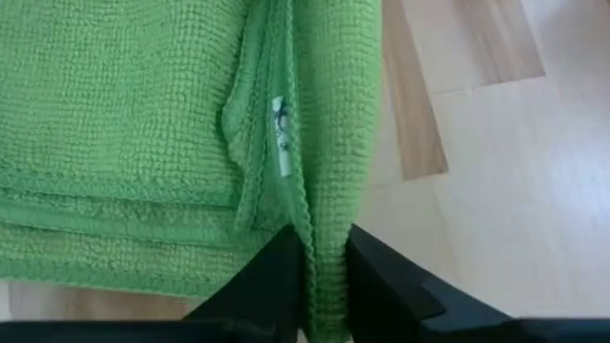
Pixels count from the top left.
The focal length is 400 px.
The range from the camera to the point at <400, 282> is 7.2cm.
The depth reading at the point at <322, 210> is 9.4cm.
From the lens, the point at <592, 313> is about 12.7cm away.
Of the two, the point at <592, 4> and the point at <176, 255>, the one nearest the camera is the point at <176, 255>.
